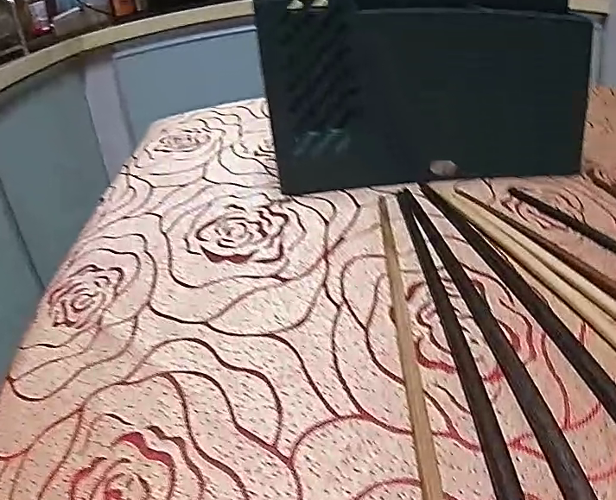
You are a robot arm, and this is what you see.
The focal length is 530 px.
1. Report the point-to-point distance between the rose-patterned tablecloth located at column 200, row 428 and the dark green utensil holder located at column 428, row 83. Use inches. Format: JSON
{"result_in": 9.3}
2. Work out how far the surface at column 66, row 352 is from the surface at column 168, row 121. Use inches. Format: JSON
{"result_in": 15.9}
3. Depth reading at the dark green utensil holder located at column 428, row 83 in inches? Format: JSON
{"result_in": 12.1}
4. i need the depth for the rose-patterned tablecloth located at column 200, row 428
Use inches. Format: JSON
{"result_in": 6.9}
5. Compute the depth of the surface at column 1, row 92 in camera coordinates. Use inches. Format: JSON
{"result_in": 30.9}
